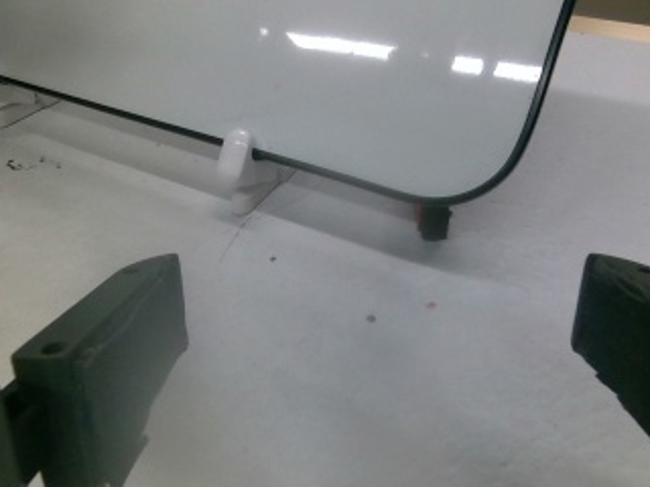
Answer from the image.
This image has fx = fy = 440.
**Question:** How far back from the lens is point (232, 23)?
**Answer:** It's roughly 18.1 centimeters from the lens.

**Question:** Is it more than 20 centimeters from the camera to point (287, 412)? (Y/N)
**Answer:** N

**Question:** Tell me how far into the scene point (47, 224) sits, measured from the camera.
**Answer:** 19.8 centimeters or so.

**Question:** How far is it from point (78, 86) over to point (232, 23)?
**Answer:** roughly 9.1 centimeters

